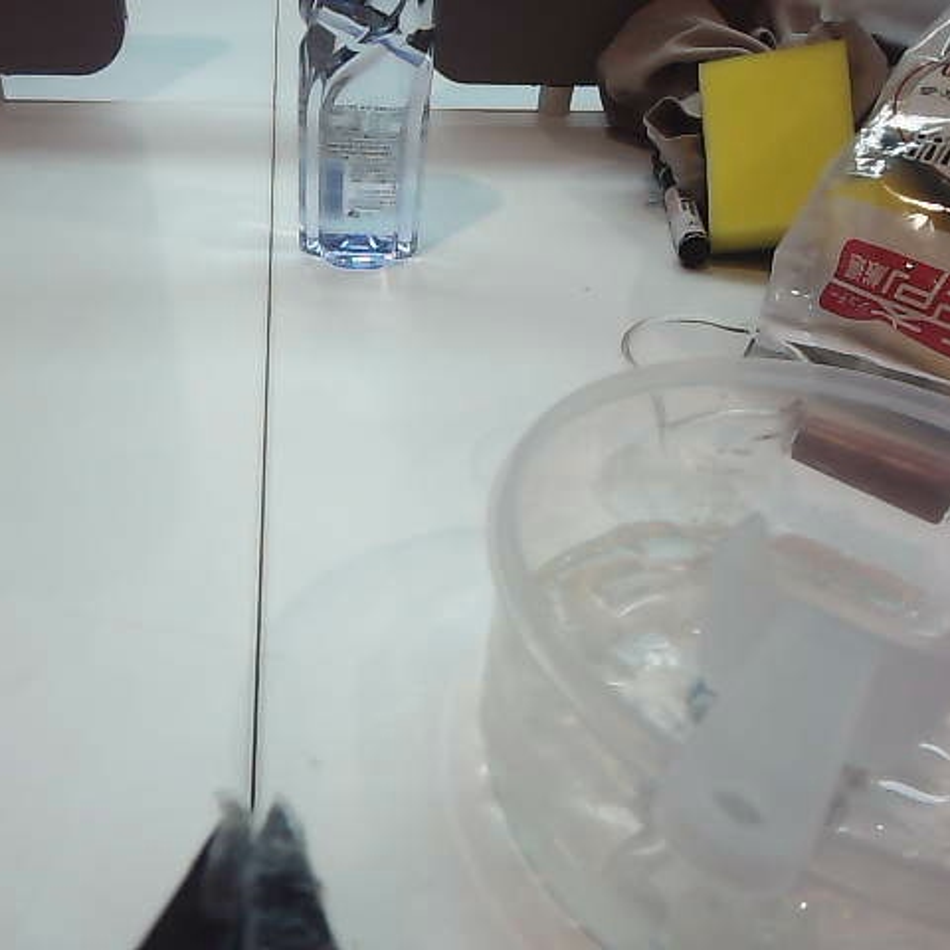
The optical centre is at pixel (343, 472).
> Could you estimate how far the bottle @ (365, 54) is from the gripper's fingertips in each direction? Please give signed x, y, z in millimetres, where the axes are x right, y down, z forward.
(18, -218, 295)
